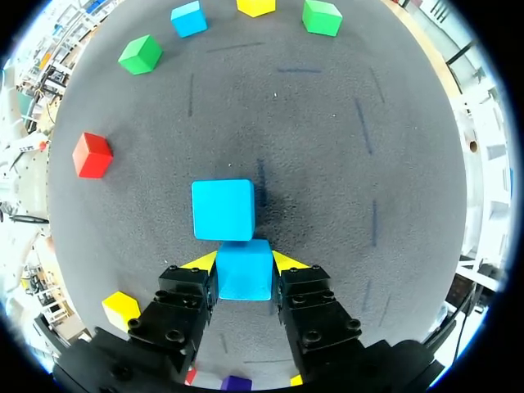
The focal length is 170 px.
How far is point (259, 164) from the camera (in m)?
0.111
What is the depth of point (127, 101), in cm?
12.1
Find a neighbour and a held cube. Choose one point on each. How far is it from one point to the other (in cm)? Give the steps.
Neighbour: pixel (222, 210), depth ≈ 8.3 cm
Held cube: pixel (244, 270), depth ≈ 8.4 cm
Gap in the image plane ≈ 3.4 cm
Depth gap = 8.4 - 8.3 = 0.1 cm
Total distance = sqrt(gap in the image plane^2 + depth gap^2) = sqrt(3.4^2 + 0.1^2) = 3.4 cm
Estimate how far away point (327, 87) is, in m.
0.106
